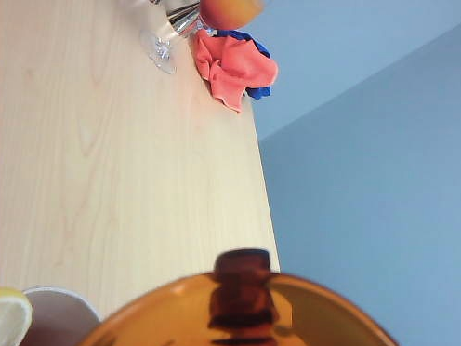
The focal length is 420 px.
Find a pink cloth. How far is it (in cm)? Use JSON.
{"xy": [231, 64], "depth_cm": 79.9}
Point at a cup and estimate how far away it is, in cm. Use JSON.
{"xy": [64, 316], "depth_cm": 26.6}
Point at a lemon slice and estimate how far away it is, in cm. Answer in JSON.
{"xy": [13, 311], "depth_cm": 21.5}
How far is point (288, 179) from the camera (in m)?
2.313
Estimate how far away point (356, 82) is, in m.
2.354
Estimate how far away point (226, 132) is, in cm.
77.6
